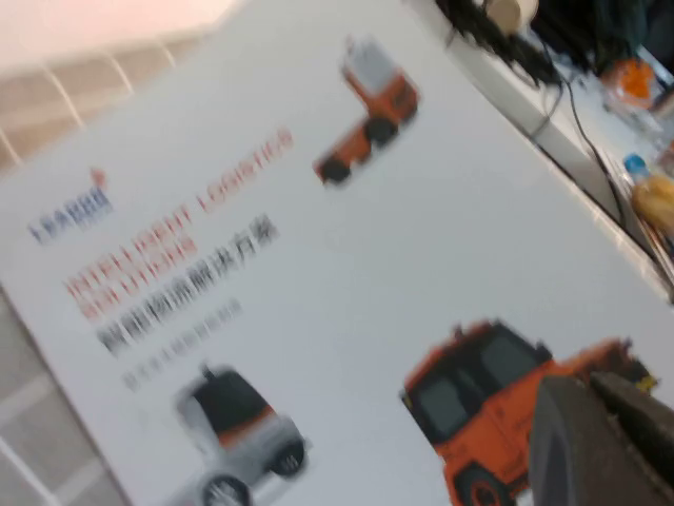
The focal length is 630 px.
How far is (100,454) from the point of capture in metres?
0.281

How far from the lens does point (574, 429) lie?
9.0cm

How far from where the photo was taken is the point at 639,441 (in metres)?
0.090

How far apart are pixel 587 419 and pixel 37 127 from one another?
36.1cm

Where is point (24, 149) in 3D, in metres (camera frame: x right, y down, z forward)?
(-0.170, -0.062, 0.355)

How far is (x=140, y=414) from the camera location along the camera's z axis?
298 mm

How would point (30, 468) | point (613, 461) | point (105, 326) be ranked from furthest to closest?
point (105, 326), point (30, 468), point (613, 461)

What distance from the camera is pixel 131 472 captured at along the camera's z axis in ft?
0.921

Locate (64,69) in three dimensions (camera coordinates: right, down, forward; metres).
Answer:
(-0.159, -0.114, 0.381)

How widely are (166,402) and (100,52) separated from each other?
0.226 metres

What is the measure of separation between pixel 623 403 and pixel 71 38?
0.361 metres

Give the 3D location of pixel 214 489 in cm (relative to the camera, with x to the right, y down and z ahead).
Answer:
(-5.5, 10.6, 29.6)

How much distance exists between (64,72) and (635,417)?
37.9cm

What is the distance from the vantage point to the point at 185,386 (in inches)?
12.37

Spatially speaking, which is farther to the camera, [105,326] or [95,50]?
[95,50]

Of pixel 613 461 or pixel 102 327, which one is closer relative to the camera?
pixel 613 461

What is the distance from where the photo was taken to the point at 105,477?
0.277m

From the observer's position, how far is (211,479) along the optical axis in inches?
11.75

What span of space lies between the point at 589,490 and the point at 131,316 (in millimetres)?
282

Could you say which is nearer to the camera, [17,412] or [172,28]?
[17,412]

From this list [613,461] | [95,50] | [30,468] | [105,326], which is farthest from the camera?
[95,50]

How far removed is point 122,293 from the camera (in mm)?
328
